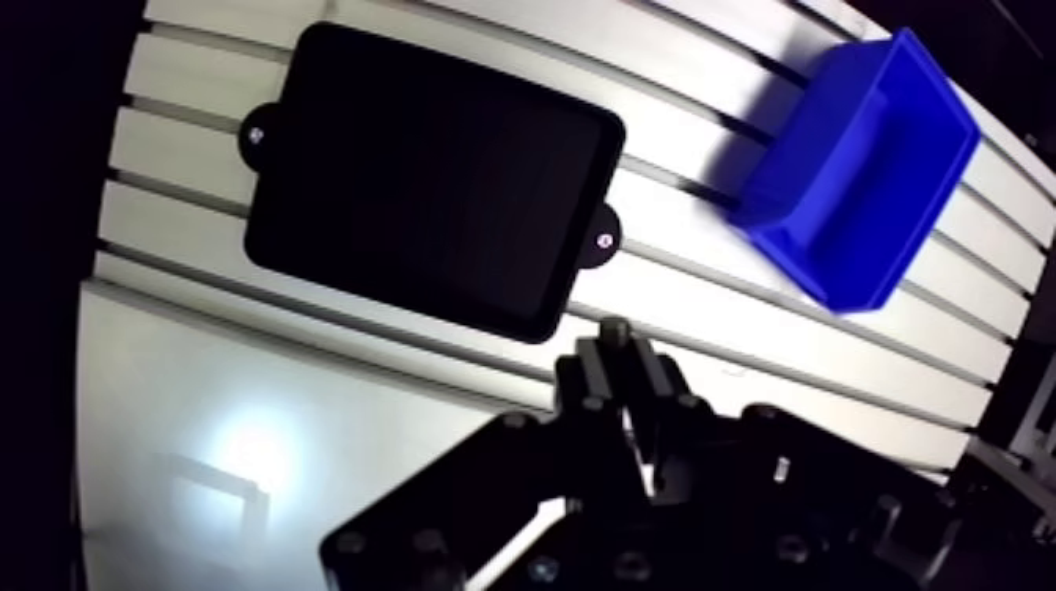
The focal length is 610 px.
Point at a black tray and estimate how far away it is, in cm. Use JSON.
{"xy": [426, 179], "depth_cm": 34.3}
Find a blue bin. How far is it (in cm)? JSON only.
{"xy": [857, 172], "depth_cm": 38.0}
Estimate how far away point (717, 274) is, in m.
0.399
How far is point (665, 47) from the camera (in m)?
0.344
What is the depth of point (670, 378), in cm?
15.4
